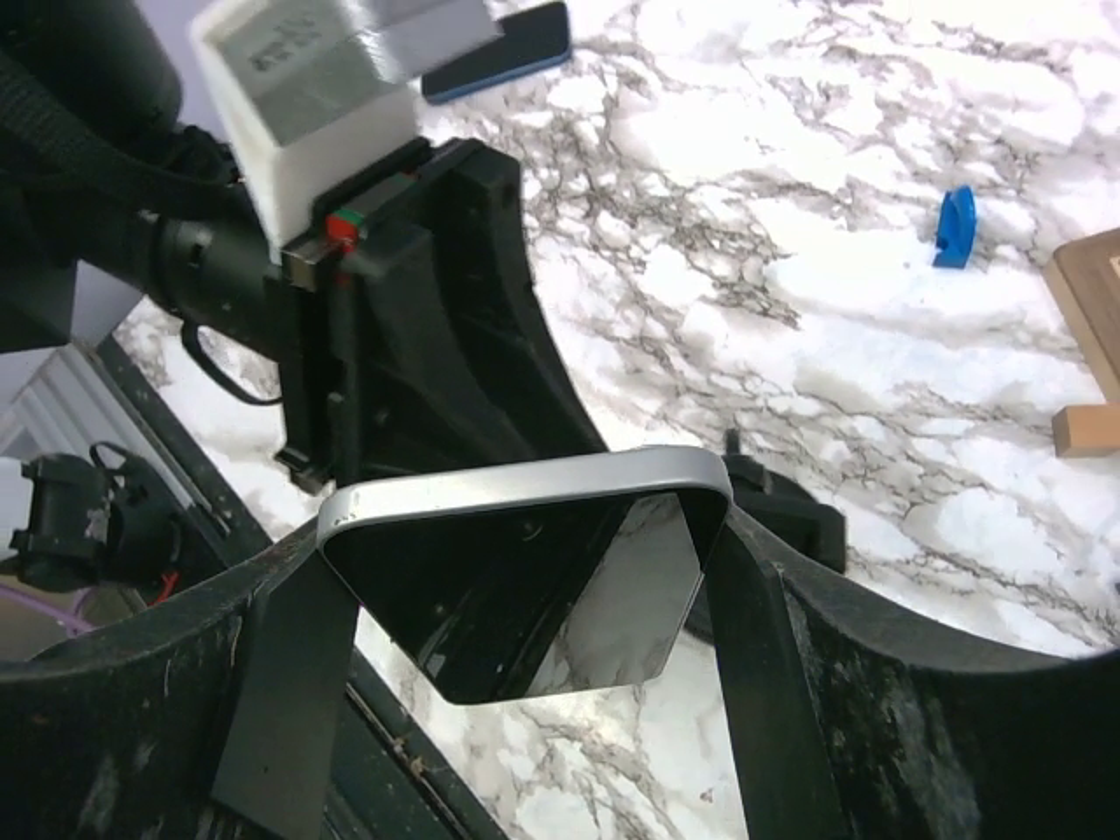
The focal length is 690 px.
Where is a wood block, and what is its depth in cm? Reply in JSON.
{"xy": [1087, 429], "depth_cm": 37.2}
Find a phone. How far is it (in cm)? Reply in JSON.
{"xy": [538, 578], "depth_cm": 13.1}
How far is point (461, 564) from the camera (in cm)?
12.2
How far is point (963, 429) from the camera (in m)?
0.415
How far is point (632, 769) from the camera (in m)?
0.417
